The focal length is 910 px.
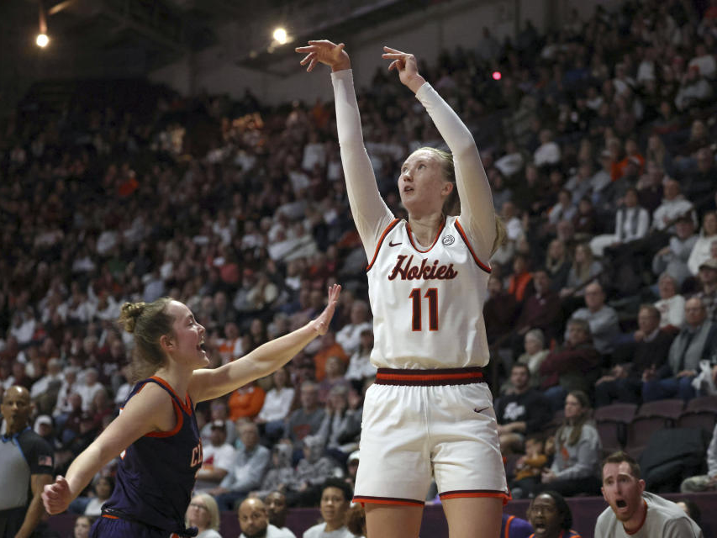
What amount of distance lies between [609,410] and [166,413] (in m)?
5.10

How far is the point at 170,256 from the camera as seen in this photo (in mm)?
15312

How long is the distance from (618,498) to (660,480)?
1.80 m

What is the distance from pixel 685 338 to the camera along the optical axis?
796 cm

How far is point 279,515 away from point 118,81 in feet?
56.0

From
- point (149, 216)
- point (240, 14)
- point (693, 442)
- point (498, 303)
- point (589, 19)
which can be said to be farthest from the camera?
point (240, 14)

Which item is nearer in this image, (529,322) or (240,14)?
(529,322)

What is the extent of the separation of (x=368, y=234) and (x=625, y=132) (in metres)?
9.10

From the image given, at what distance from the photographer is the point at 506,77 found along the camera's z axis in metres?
14.8

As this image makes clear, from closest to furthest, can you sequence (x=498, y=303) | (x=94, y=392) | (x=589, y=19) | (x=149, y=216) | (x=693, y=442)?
(x=693, y=442) < (x=498, y=303) < (x=94, y=392) < (x=589, y=19) < (x=149, y=216)

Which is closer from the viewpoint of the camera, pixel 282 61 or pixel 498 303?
pixel 498 303

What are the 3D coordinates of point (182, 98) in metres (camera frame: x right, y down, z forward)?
(-4.16, -4.03, 21.60)

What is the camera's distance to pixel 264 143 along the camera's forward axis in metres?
18.1

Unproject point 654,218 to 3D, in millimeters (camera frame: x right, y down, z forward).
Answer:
(3244, -548, 9985)

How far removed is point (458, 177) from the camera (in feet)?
10.6

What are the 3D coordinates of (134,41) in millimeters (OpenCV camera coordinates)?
(-5332, -5422, 21747)

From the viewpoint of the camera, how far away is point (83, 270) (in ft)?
54.4

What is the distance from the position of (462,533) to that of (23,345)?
13467 millimetres

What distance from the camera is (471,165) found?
3.19m

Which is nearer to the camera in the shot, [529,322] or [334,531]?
[334,531]

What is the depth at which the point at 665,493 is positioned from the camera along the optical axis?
6585 mm

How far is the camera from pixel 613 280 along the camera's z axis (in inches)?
378

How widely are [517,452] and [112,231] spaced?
11.5 meters
